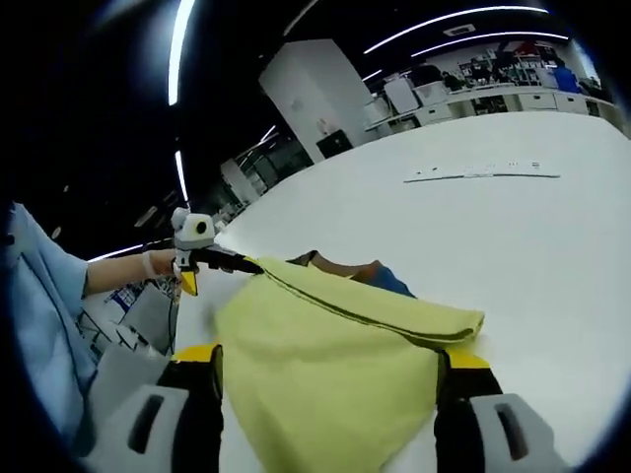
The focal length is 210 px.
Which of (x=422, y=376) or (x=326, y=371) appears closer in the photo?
(x=422, y=376)

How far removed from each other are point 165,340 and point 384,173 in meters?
2.034

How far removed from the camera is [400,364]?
0.120 m

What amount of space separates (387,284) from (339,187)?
42.1 centimetres

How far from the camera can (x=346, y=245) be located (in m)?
0.303

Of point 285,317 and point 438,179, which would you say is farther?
point 438,179

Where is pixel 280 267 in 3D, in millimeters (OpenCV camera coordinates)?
(-71, 24, 316)

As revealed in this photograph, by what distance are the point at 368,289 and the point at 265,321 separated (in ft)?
0.448

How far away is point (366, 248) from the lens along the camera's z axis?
0.889 ft

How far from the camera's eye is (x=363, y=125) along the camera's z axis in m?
2.444

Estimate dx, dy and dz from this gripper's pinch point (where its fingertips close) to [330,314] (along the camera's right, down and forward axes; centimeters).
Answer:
(-0.7, 0.5, 6.5)

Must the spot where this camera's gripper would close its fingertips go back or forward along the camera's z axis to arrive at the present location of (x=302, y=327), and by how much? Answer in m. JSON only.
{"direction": "forward", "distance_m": 0.071}

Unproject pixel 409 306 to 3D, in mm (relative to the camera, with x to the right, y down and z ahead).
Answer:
(64, 43, 148)

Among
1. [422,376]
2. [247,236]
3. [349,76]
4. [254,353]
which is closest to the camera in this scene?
[422,376]

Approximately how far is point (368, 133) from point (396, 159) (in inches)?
96.12

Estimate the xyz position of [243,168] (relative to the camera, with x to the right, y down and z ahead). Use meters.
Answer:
(-2.371, -2.384, 5.238)

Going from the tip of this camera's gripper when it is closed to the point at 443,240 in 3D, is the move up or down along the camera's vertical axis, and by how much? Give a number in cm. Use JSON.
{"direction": "up", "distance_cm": 6.7}

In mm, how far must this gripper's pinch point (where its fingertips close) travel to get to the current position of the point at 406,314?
53

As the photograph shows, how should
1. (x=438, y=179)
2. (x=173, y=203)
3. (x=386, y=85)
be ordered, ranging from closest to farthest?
(x=438, y=179) → (x=386, y=85) → (x=173, y=203)

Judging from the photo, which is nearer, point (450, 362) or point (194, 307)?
point (450, 362)

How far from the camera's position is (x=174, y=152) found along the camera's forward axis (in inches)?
120.87

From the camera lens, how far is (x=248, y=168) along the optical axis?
5223 mm

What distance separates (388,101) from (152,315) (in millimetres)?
3273

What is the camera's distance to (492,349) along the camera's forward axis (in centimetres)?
9.6

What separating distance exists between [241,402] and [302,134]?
131.02 inches

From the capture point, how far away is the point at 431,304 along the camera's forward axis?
5.47 inches

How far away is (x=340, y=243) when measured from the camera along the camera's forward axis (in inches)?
12.45
